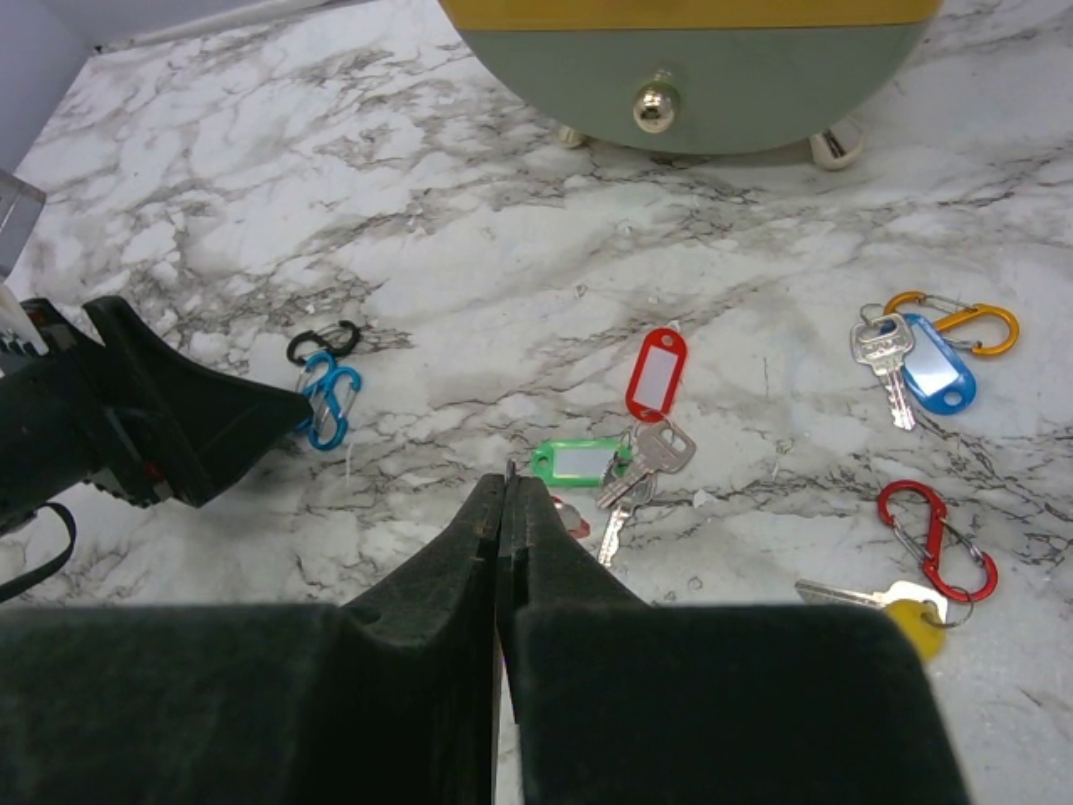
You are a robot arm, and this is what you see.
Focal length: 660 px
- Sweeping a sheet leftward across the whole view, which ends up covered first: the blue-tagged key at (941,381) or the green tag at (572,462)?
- The blue-tagged key.
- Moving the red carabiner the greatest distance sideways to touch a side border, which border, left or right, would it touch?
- Left.
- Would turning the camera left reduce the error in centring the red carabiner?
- No.
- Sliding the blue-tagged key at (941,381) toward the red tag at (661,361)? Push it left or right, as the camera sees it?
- Left.
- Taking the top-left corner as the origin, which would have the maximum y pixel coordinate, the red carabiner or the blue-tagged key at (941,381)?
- The red carabiner.
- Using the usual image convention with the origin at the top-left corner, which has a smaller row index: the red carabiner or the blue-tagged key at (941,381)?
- The blue-tagged key.
